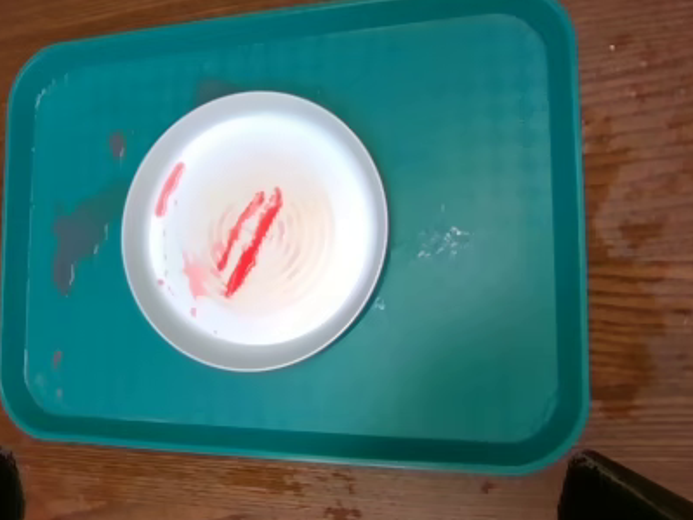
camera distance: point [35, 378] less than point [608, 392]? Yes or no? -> No
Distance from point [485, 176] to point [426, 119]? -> 0.054 metres
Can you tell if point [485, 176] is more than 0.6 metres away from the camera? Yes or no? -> No
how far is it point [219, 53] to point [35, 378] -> 0.284 metres
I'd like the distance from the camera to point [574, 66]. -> 0.355 metres
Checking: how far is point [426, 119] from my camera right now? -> 0.378 metres
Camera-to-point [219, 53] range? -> 0.410 metres
